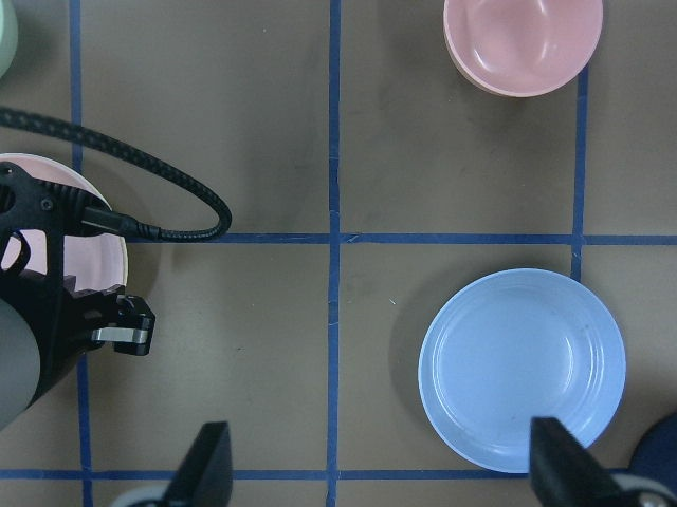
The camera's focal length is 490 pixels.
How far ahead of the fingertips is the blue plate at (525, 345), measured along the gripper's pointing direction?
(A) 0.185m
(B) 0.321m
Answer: (B)
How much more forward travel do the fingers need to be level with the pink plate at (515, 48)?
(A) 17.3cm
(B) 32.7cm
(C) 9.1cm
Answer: (B)
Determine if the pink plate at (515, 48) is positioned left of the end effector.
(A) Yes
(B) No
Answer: (B)
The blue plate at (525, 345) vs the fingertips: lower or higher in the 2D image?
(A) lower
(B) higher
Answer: (B)
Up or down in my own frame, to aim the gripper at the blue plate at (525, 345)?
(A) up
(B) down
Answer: (B)
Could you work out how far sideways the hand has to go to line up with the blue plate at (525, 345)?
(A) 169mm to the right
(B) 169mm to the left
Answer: (A)
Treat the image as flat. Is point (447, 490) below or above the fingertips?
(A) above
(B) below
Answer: (B)
